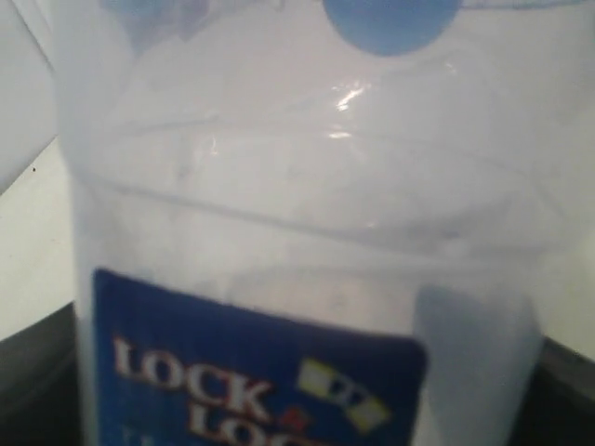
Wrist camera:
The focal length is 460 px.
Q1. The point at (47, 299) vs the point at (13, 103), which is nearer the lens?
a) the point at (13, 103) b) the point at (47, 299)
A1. b

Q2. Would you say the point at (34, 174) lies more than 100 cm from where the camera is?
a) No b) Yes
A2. a

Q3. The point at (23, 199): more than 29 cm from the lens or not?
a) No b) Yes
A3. b

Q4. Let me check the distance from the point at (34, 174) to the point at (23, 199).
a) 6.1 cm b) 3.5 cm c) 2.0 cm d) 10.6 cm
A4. a

